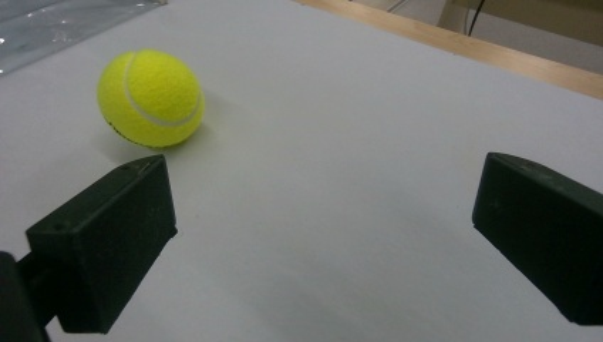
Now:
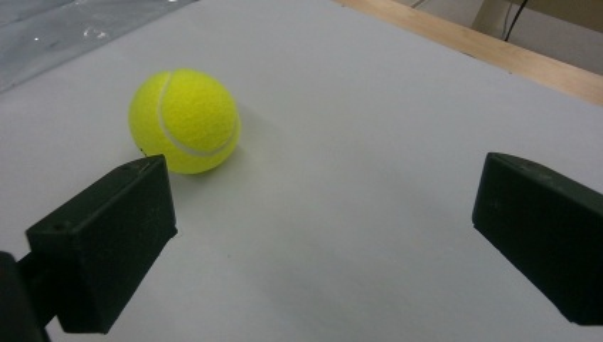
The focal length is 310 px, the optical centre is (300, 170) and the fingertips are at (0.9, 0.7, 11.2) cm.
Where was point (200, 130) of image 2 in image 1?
[164, 100]
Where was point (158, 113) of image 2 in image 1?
[124, 85]
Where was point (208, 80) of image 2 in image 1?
[171, 57]
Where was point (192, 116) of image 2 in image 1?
[156, 87]
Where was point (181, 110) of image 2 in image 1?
[145, 82]
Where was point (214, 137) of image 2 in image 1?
[178, 108]
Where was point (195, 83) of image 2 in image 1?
[158, 59]
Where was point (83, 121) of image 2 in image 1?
[55, 110]
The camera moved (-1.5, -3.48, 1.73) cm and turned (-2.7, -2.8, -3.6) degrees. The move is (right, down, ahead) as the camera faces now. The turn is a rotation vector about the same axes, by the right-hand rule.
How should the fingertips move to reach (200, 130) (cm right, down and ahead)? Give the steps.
In image 1: (164, 100)
Lens distortion: small
Corrected for the turn = (164, 100) rotated by (2.7, 2.8, 3.6) degrees = (185, 78)
Shift in y = 78 - 130 = -52 px
Pixels from centre = 78 - 170 = -92 px
Depth = (focal length * move down - pixels from centre * move ahead) / shift = (310 * (-3.48) - (-92) * 1.73) / (-52) = (-1078.8 - (-159.16)) / (-52) = -919.64 / (-52) = 17.7 cm
Right of the camera = (x - centre x) * depth / focal length = (200 - 300) * 17.7 / 310 = -5.7 cm
Down from the camera = (y - centre y) * depth / focal length = (130 - 170) * 17.7 / 310 = -2.3 cm
Offset = (right, down, depth) - fingertips = (-5.7, -2.3, 17.7) - (0.9, 0.7, 11.2) = (-6.6, -3.0, 6.5) cm
Is that point where the fingertips would close? no
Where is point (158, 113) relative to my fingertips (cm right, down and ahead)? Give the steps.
In image 1: (124, 85)
Lens distortion: small
Corrected for the turn = (124, 85) rotated by (2.7, 2.8, 3.6) degrees = (147, 61)
Shift in y = 61 - 113 = -52 px
Pixels from centre = 61 - 170 = -109 px
Depth = (focal length * move down - pixels from centre * move ahead) / shift = (310 * (-3.48) - (-109) * 1.73) / (-52) = (-1078.8 - (-188.57)) / (-52) = -890.23 / (-52) = 17.1 cm
Right of the camera = (x - centre x) * depth / focal length = (158 - 300) * 17.1 / 310 = -7.8 cm
Down from the camera = (y - centre y) * depth / focal length = (113 - 170) * 17.1 / 310 = -3.1 cm
Offset = (right, down, depth) - fingertips = (-7.8, -3.1, 17.1) - (0.9, 0.7, 11.2) = (-8.7, -3.8, 5.9) cm
Is that point where the fingertips would close? no
